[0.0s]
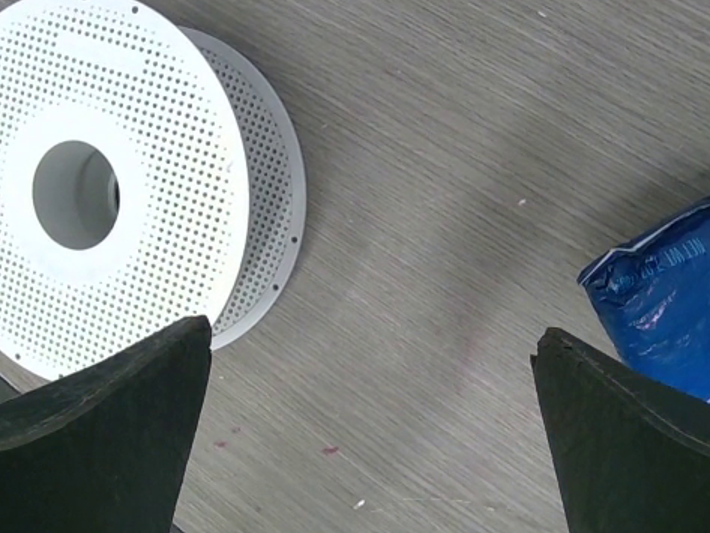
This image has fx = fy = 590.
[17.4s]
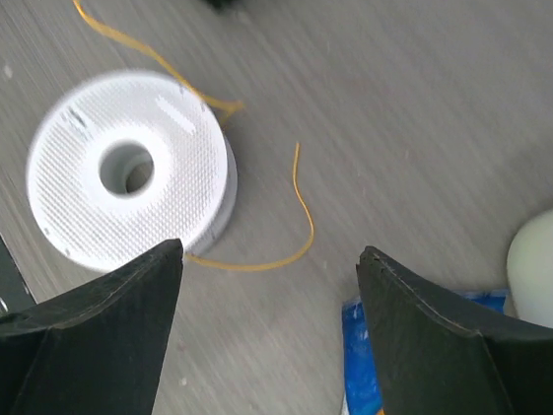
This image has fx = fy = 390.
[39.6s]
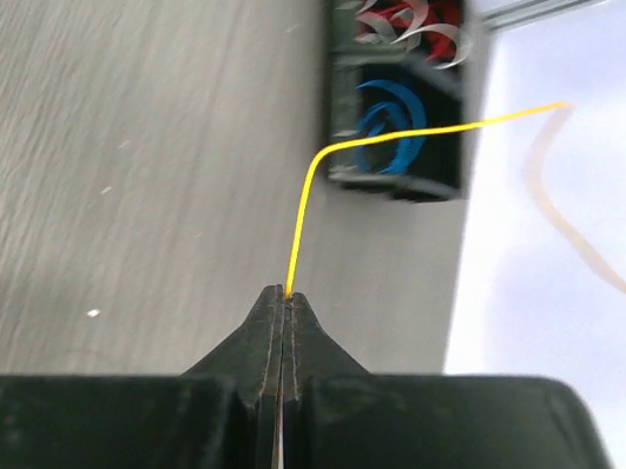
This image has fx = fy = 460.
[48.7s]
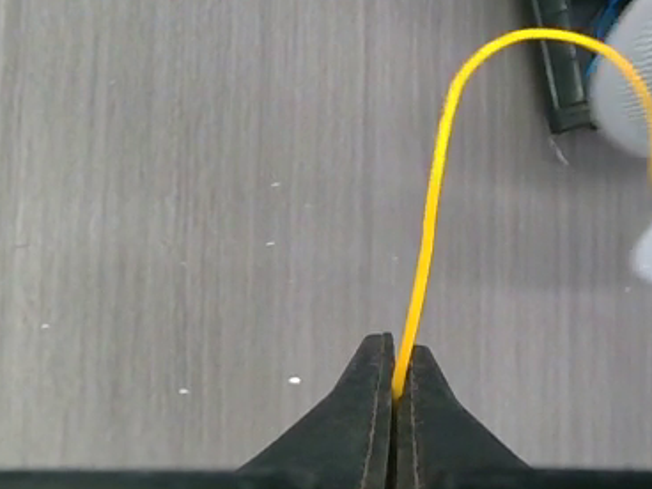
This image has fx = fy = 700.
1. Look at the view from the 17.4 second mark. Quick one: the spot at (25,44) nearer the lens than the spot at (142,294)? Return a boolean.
False
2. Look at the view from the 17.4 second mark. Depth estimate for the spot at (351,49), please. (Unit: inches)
Approx. 17.7 inches
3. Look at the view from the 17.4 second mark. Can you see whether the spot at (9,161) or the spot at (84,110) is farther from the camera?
The spot at (9,161)
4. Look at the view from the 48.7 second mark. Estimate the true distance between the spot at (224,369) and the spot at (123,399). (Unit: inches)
Approx. 2.1 inches
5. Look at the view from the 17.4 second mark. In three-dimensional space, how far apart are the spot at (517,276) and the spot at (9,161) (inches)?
Approx. 22.4 inches
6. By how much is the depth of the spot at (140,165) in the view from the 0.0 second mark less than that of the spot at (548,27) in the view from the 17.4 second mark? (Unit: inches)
6.3 inches
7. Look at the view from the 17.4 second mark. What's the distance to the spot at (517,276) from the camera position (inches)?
Approx. 14.7 inches
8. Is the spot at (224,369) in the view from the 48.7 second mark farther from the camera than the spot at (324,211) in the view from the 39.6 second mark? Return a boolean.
False
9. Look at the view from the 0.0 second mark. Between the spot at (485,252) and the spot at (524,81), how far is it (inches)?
Approx. 3.4 inches
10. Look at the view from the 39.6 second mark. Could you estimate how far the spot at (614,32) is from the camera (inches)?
Approx. 27.8 inches
